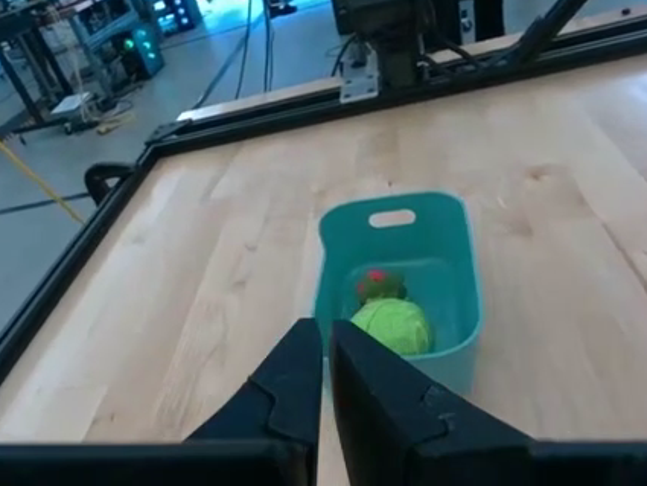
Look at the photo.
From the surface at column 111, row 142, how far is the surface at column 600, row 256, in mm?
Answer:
3528 millimetres.
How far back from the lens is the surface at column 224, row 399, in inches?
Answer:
12.9 inches.
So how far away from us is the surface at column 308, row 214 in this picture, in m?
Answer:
0.491 metres.
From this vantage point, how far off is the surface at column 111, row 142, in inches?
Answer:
132.7 inches.
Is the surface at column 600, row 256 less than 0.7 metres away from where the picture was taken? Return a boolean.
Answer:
True
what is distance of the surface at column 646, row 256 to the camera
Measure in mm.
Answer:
345 millimetres.
